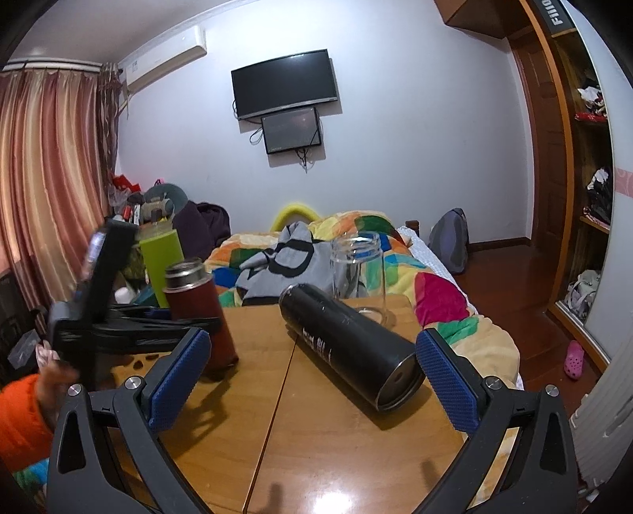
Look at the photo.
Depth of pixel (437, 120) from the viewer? 144 cm
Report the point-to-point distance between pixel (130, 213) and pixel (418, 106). 248 cm
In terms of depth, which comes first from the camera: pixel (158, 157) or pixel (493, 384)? Pixel (493, 384)
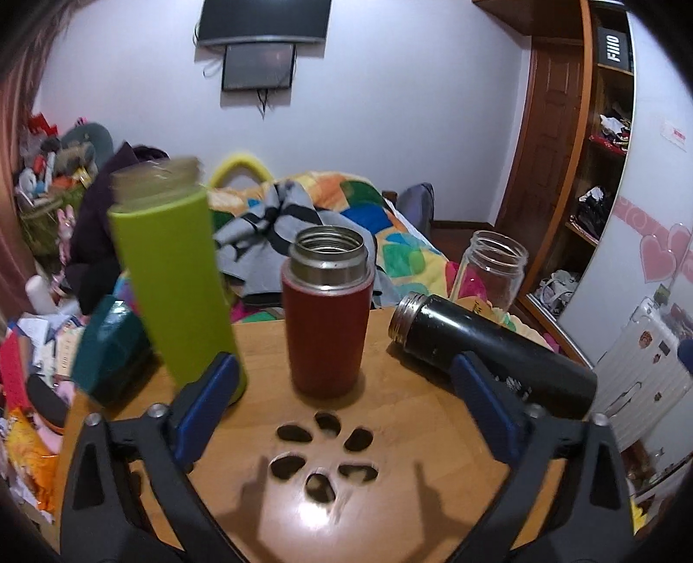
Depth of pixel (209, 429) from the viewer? 8 cm
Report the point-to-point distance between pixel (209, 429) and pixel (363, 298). 11 cm
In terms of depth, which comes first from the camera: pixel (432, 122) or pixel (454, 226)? Pixel (432, 122)
